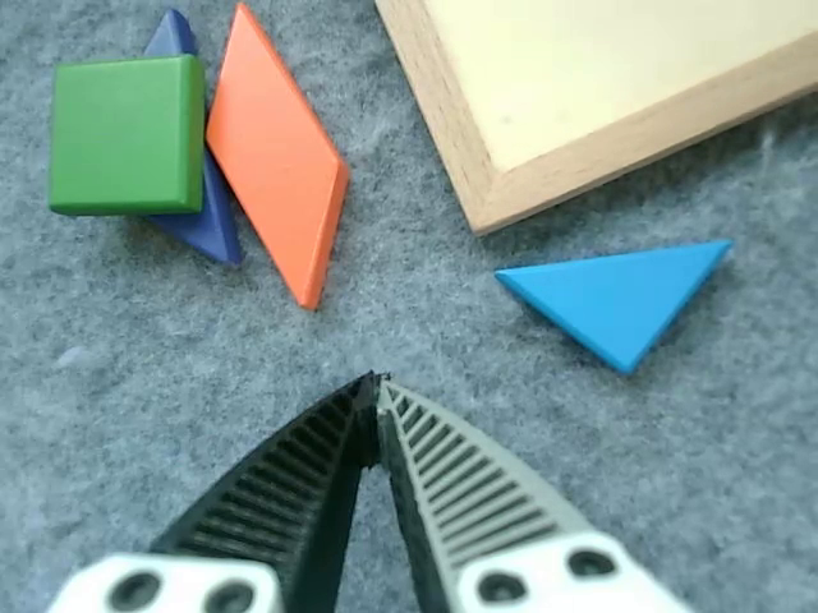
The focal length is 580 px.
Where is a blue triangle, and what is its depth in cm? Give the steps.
Location: (620, 298)
Opposite edges: (613, 255), (628, 372)
Apparent size = √((628 - 613)² + (372 - 255)²) = 118 px
True size ≈ 2.3 cm
Distance from the camera = focal length · true size / apparent size = 580 · 2.3 / 118 = 11.3 cm
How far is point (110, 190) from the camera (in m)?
0.128
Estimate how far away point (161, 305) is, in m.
0.141
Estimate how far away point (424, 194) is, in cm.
13.0
